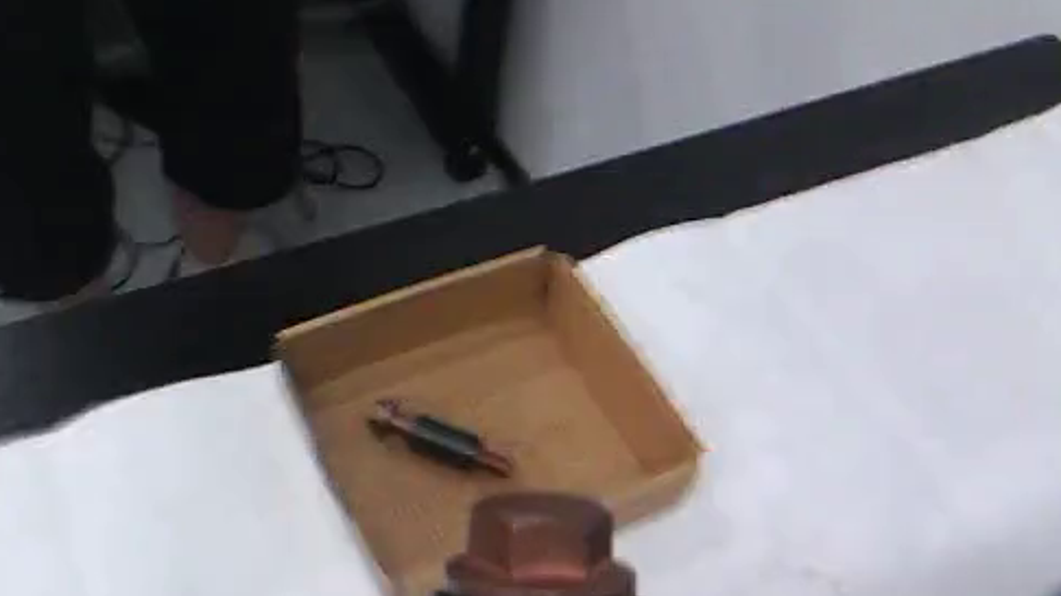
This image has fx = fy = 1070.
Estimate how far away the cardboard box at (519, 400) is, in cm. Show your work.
True span: about 16.8 cm
Edge pixels: (327, 482), (637, 350)
Apparent span = sqrt((637 - 327)^2 + (482 - 350)^2) = 337 px
Depth = focal length * true span / apparent span = 1070 * 16.8 / 337 = 53.3 cm
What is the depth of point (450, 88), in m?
1.688
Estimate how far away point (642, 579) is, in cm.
49.8
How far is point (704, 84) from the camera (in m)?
1.170
